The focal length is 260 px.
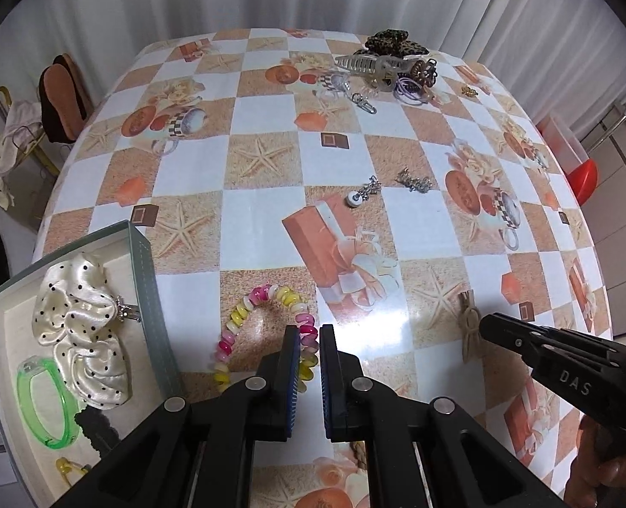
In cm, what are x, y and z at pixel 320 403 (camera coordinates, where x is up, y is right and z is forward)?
(-9.3, 0.5, 14.5)

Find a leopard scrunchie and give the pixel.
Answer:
(388, 43)

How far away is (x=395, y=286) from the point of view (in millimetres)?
180

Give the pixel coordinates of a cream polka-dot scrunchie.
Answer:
(80, 328)

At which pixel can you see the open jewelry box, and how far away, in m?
[144, 281], 0.134 m

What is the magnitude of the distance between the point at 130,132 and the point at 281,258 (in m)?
0.220

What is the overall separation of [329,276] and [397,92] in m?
0.265

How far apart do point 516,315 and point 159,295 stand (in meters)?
0.296

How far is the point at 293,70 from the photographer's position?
27.5cm

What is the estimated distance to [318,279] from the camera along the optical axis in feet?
0.577

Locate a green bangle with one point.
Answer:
[44,400]

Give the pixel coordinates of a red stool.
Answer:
(582, 175)

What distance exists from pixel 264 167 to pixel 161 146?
0.351 feet

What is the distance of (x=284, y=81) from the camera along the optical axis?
26.2 centimetres

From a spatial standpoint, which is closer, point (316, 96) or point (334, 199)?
point (334, 199)

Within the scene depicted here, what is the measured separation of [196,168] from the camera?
0.199 m

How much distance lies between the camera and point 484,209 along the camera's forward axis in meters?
0.224

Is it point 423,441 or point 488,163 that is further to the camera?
point 488,163

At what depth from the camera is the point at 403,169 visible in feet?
0.738

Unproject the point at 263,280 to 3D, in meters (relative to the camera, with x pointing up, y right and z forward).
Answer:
(-0.017, -0.033, 0.171)

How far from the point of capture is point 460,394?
15.4 centimetres
